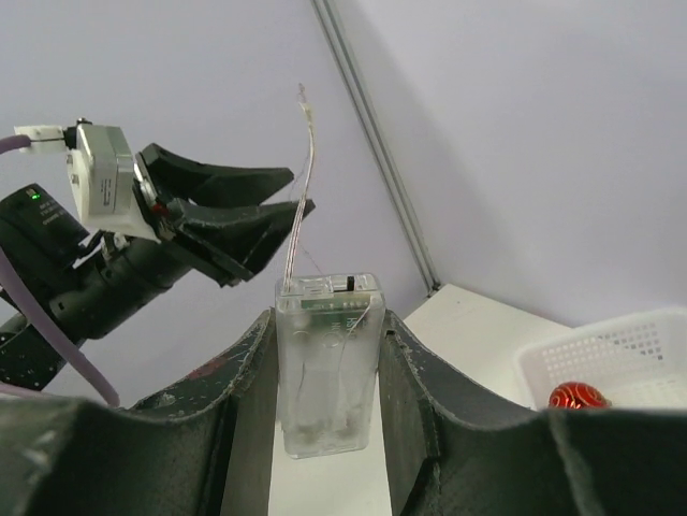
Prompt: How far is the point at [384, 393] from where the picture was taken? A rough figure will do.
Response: 12 cm

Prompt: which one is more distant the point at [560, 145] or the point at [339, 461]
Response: The point at [339, 461]

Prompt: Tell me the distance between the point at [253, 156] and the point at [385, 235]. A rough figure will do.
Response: 37 cm

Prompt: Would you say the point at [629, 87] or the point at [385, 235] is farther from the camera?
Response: The point at [385, 235]

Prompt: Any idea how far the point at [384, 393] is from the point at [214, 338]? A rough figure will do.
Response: 80 cm

